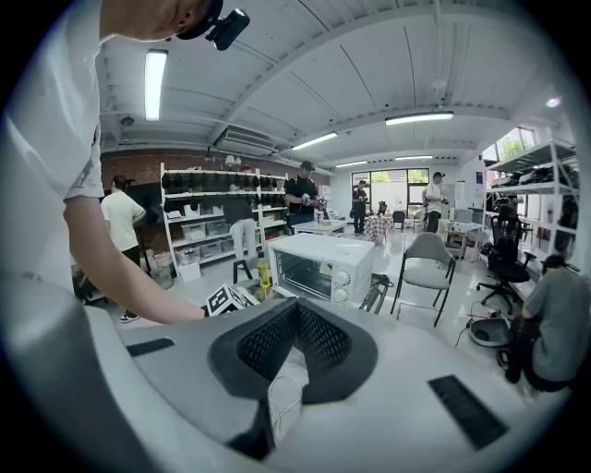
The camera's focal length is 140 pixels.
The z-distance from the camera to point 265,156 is 4.0 m.
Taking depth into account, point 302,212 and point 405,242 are 3.5 m apart.
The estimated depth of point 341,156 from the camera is 4.9 m.
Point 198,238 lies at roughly 2.4 m from the camera.
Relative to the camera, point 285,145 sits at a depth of 3.9 m.
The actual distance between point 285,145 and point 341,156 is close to 2.3 m.
